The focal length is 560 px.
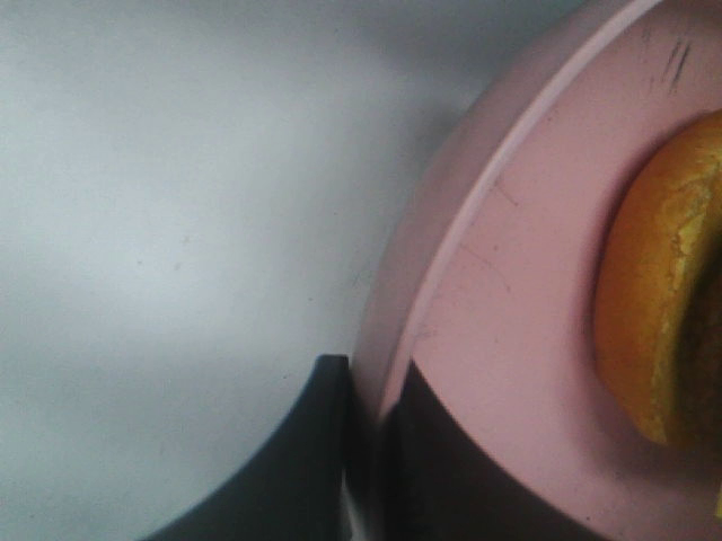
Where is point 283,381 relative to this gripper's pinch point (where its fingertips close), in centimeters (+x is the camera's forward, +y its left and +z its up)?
(12.2, 3.3, -2.6)

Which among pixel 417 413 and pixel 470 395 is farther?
pixel 470 395

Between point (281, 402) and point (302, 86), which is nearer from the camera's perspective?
point (302, 86)

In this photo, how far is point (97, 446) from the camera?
20.6 cm

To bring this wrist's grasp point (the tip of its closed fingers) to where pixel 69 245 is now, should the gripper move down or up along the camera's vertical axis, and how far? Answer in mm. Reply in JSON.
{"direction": "up", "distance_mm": 32}

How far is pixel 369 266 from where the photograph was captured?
254 millimetres

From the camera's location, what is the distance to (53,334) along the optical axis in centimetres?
19.2

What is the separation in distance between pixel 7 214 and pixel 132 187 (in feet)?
0.12

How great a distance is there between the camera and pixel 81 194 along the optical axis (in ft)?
0.62

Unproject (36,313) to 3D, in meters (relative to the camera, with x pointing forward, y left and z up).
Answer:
(0.188, 0.107, -0.022)

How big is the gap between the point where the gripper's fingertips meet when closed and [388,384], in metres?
0.03

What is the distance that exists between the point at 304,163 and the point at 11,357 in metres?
0.12

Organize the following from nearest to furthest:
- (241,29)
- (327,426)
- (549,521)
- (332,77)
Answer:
(549,521) < (327,426) < (241,29) < (332,77)

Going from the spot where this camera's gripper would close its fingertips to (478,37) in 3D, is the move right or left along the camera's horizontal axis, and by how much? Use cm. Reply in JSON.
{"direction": "right", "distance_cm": 5.5}

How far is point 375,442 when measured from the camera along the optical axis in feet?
0.30

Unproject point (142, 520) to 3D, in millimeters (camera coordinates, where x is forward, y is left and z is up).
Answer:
(220, 84, -105)

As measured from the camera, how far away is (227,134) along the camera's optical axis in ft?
0.69

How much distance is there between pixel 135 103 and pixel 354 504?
153 millimetres

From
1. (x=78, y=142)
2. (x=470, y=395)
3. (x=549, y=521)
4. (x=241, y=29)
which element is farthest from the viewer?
(x=241, y=29)

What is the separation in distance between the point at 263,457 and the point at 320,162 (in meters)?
0.17

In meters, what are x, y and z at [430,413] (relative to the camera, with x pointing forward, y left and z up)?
(0.090, -0.011, -0.026)

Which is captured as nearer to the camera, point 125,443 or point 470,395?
point 470,395

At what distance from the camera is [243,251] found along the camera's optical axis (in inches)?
8.73

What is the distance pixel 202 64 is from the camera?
0.20m

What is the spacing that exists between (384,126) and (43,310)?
14.8cm

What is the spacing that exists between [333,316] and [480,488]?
18.1 cm

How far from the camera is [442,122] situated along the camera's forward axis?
262mm
